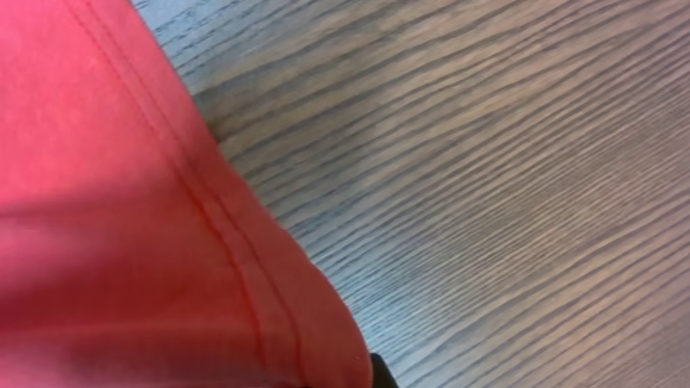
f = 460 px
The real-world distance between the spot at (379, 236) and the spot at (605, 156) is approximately twelve centimetres.
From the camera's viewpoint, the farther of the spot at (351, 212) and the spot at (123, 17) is the spot at (351, 212).
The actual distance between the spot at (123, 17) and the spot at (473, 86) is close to fourteen centimetres.
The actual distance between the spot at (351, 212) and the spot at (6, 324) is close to fourteen centimetres.
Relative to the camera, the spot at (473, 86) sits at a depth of twenty centimetres.
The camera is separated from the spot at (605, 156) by twenty-three centimetres.
